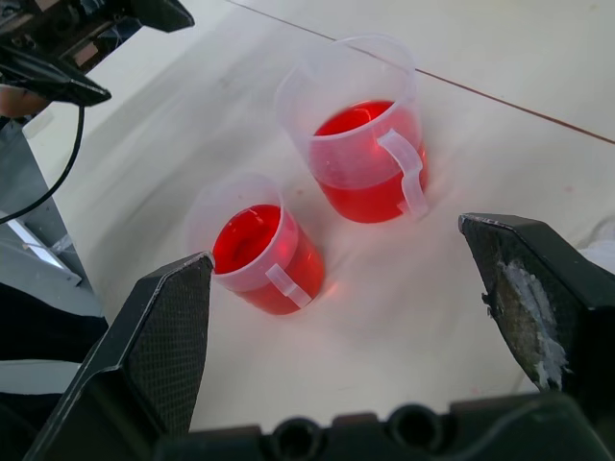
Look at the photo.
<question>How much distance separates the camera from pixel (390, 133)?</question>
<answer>0.223 m</answer>
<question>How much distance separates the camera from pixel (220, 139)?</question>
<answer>0.417 m</answer>
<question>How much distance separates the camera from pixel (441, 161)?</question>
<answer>0.280 m</answer>
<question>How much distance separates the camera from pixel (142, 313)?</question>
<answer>0.067 m</answer>
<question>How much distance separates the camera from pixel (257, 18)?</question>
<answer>0.523 m</answer>
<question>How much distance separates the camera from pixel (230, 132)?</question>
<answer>0.418 m</answer>
